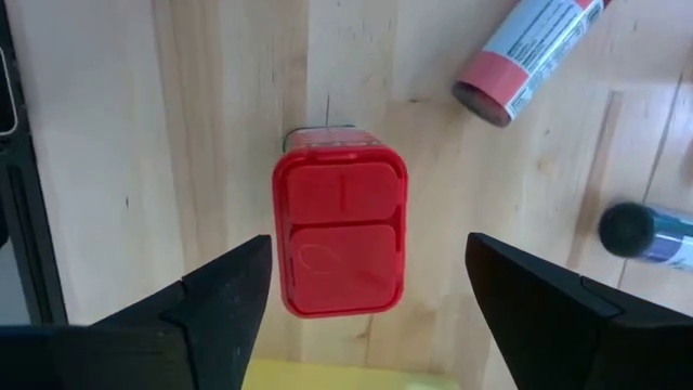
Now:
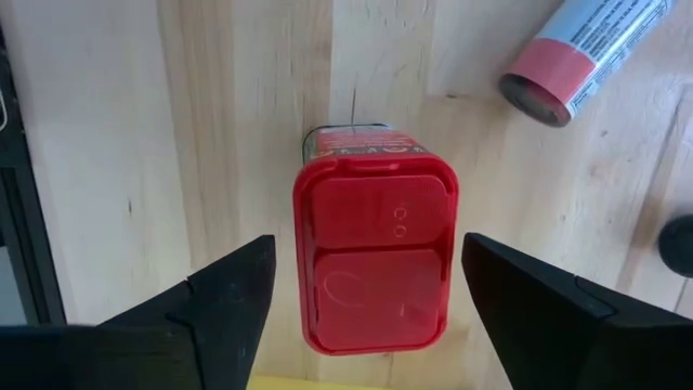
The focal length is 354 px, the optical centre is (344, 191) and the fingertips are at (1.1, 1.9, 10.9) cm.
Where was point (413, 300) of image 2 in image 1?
[372, 268]
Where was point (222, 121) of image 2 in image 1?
[211, 124]
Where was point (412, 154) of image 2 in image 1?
[368, 146]
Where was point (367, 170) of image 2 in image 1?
[331, 159]
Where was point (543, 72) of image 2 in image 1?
[487, 80]
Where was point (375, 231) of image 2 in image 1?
[339, 209]
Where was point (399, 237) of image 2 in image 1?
[359, 214]
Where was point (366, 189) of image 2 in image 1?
[331, 174]
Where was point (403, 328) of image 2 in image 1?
[365, 292]
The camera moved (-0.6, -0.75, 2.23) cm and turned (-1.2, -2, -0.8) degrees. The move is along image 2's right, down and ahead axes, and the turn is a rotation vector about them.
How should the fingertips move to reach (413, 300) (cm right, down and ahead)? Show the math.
Same point in image 1: (372, 268)
Lens distortion: small
Corrected for the turn = (372, 268) rotated by (1.2, 2, 0.8) degrees = (383, 261)
Shift in y = 261 - 300 = -39 px
Pixels from centre = 261 - 191 = 70 px
Depth = (focal length · move down - pixels from centre · move ahead) / shift = (354 · (-0.75) - 70 · 2.23) / (-39) = (-265.5 - 156.1) / (-39) = -421.6 / (-39) = 10.8 cm
Right of the camera = (x - centre x) · depth / focal length = (413 - 344) · 10.8 / 354 = 2.1 cm
Down from the camera = (y - centre y) · depth / focal length = (300 - 191) · 10.8 / 354 = 3.3 cm
Offset = (right, down, depth) - fingertips = (2.1, 3.3, 10.8) - (1.1, 1.9, 10.9) = (1.0, 1.4, -0.1) cm
Would the fingertips close on that exact spot? maybe
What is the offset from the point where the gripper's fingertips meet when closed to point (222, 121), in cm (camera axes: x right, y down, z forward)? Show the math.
Same point in image 1: (211, 124)
Lens distortion: small
Corrected for the turn = (211, 124) rotated by (1.2, 2, 0.8) degrees = (225, 115)
Shift in y = 115 - 121 = -6 px, too small to triangulate
Depth ≈ 16.5 cm
Right of the camera = (x - centre x) · depth / focal length = (222 - 344) · 16.5 / 354 = -5.7 cm
Down from the camera = (y - centre y) · depth / focal length = (121 - 191) · 16.5 / 354 = -3.3 cm
Offset = (right, down, depth) - fingertips = (-5.7, -3.3, 16.5) - (1.1, 1.9, 10.9) = (-6.8, -5.2, 5.6) cm
Would the fingertips close on that exact spot? no
